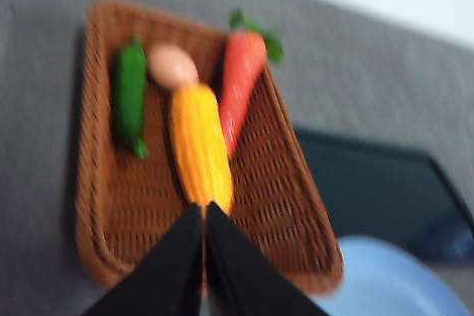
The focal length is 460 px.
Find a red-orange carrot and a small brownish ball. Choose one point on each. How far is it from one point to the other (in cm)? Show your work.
Red-orange carrot: pixel (238, 87), depth ≈ 45.2 cm
Small brownish ball: pixel (171, 64), depth ≈ 44.7 cm
Gap in the image plane ≈ 6.9 cm
Depth gap = 45.2 - 44.7 = 0.5 cm
Total distance = sqrt(gap in the image plane^2 + depth gap^2) = sqrt(6.9^2 + 0.5^2) = 6.9 cm
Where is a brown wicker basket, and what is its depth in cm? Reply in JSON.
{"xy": [115, 240], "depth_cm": 33.4}
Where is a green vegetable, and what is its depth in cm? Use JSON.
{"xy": [129, 95], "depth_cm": 40.5}
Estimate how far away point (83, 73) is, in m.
0.452
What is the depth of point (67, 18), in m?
0.499
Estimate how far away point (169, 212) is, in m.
0.370
